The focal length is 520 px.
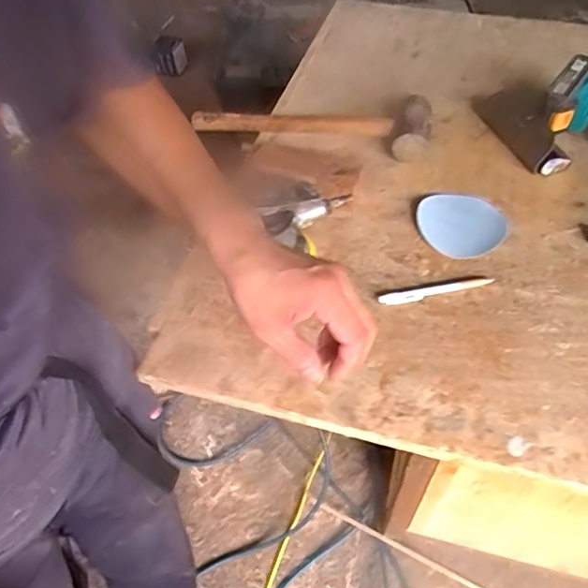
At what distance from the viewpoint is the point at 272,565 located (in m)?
1.194

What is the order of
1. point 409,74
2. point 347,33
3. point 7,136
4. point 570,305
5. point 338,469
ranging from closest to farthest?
point 7,136
point 570,305
point 409,74
point 347,33
point 338,469

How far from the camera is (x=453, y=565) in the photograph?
3.712 ft

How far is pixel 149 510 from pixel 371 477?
0.744m

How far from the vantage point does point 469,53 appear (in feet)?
3.411

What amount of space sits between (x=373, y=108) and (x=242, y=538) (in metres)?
0.966

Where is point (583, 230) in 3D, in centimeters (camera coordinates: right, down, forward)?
(38.0, -8.3, 67.0)

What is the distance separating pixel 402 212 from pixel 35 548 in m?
0.569

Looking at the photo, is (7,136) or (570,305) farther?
(570,305)

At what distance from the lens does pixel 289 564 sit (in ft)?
3.877

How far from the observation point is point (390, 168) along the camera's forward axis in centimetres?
77.3

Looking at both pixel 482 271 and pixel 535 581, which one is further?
pixel 535 581

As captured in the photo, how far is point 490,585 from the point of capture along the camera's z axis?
43.45 inches

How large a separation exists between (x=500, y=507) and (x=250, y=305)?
0.712 meters

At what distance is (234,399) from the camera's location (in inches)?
21.50

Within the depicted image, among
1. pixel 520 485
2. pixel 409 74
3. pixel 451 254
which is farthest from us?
pixel 409 74

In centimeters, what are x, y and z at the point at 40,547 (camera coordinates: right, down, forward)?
(-24.5, 24.6, 52.1)

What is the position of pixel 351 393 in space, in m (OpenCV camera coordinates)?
(0.059, 0.102, 0.536)

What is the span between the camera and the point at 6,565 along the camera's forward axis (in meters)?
0.494

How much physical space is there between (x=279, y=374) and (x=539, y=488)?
456mm

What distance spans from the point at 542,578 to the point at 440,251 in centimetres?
88.6

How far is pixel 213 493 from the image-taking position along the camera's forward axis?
1296mm
